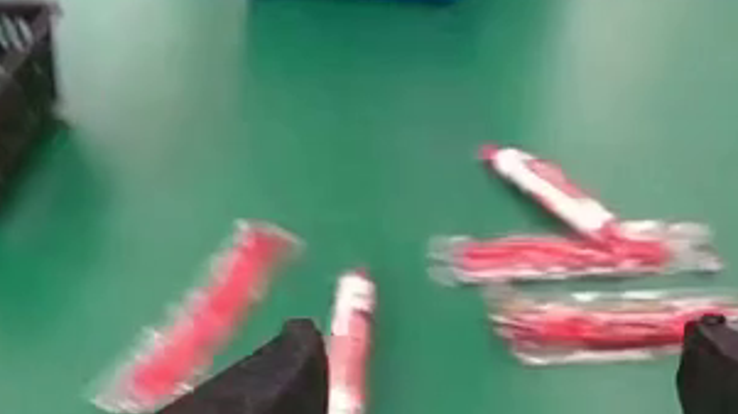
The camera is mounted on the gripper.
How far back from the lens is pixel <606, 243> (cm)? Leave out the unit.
31.2
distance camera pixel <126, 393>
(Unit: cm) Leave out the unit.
28.9
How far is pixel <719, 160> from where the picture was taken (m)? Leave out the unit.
0.349
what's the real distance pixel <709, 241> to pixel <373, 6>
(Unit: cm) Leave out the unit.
23.3
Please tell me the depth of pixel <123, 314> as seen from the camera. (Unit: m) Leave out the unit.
0.314
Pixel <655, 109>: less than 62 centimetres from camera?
Yes.
